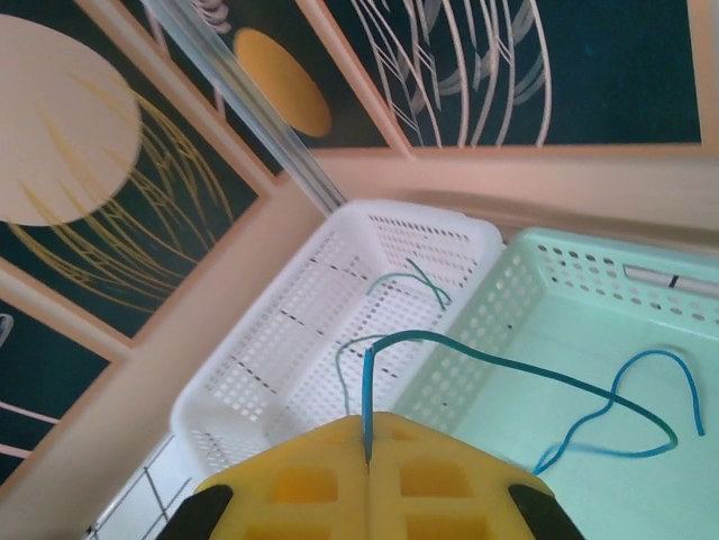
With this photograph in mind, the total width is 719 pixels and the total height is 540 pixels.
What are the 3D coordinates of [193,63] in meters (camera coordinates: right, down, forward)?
(-0.246, -0.314, 0.655)

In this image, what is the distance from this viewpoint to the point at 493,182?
1.686ft

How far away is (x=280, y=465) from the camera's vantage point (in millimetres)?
70

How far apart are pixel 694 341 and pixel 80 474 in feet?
2.643

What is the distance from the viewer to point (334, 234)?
22.62 inches

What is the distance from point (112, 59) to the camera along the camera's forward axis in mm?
595

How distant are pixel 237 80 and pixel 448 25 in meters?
0.406

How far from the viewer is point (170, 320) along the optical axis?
0.710 m

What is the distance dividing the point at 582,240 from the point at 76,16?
65.4 centimetres

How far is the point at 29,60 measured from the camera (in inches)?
21.44

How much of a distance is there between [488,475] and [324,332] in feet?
1.736

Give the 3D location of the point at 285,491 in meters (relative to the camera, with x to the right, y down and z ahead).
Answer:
(-0.012, 0.035, 0.071)

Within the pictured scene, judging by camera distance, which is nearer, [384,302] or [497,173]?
[497,173]

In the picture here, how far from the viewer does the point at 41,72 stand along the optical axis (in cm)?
55.4

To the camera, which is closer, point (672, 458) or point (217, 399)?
point (672, 458)

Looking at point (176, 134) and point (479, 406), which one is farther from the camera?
point (176, 134)

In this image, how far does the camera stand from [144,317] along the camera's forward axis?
2.259ft

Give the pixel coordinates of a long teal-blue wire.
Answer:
[509, 363]
